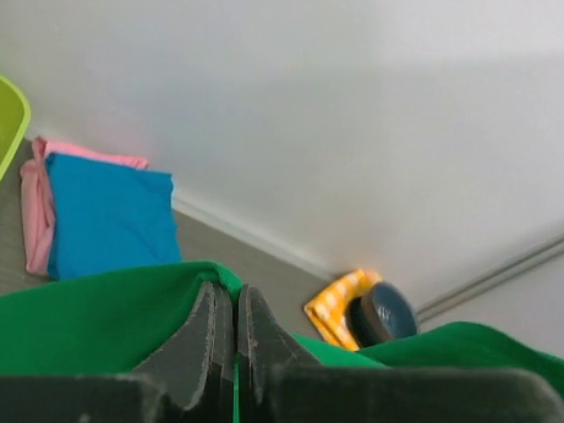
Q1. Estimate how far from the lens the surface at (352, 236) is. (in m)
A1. 0.956 m

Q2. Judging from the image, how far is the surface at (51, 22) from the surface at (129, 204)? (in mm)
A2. 258 mm

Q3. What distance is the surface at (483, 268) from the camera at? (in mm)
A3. 1050 mm

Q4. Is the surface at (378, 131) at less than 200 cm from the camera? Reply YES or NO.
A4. YES

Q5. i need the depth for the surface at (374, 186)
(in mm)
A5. 858 mm

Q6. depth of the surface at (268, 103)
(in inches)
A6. 28.5 in

